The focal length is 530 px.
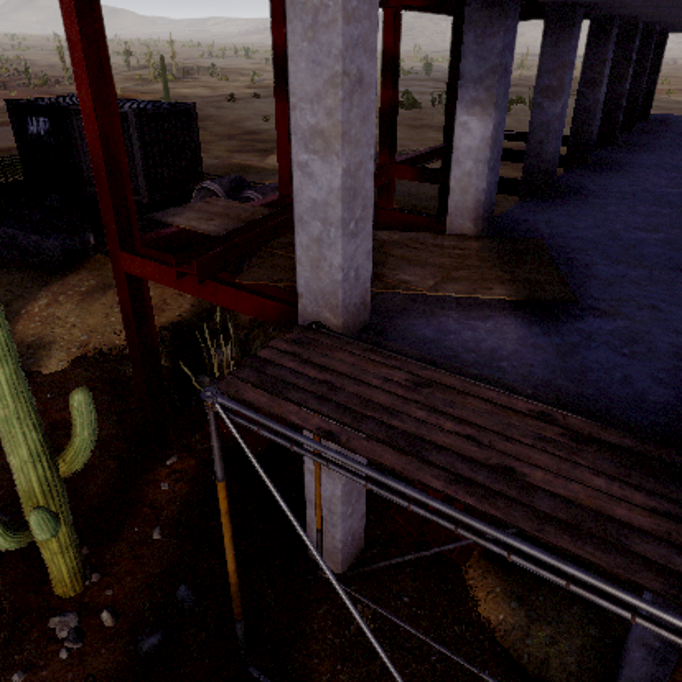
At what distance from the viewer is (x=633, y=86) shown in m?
19.3

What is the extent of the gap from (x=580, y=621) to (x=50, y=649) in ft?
21.6

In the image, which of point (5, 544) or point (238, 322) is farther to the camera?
point (238, 322)

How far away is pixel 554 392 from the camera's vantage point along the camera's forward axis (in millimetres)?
5021

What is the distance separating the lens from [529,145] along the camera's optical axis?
36.9 feet

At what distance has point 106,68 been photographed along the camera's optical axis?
694cm

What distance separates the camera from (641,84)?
19.2 meters

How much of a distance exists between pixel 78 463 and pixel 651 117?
28.1m

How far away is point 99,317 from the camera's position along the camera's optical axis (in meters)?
14.0

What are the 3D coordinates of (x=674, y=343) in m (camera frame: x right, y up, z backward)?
(3.70, -0.01, -5.81)

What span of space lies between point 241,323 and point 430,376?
990 centimetres

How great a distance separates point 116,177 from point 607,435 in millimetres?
7138

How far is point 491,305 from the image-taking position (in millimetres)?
6644

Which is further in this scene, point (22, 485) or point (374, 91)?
point (22, 485)

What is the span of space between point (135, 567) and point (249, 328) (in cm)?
692

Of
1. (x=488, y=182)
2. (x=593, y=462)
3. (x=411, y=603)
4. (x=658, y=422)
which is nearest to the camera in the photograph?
(x=593, y=462)

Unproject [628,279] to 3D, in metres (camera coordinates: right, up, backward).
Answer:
(4.08, 0.90, -7.37)

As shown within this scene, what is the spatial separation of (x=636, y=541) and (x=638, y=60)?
21719 millimetres

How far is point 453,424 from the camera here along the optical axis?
4212 millimetres

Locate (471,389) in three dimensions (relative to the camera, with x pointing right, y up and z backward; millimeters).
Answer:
(1146, -405, -4625)

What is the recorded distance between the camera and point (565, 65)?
33.5 ft

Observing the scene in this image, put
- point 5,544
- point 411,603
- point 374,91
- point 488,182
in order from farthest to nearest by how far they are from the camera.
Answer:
point 488,182 → point 411,603 → point 5,544 → point 374,91
